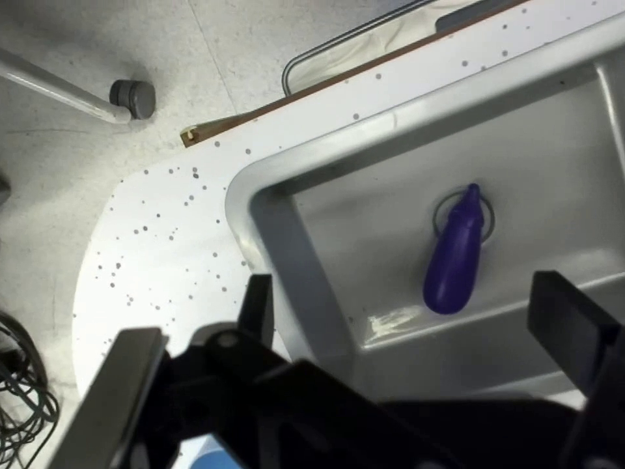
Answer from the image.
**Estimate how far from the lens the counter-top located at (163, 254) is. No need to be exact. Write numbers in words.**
eleven inches

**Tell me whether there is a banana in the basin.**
No, there isn't.

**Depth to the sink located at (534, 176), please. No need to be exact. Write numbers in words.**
twelve inches

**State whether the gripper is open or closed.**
Open

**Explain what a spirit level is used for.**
A spirit level is used to check whether a surface is perfectly horizontal or vertical.

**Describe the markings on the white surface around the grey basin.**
It is scattered with small dark grey spots of varying sizes.

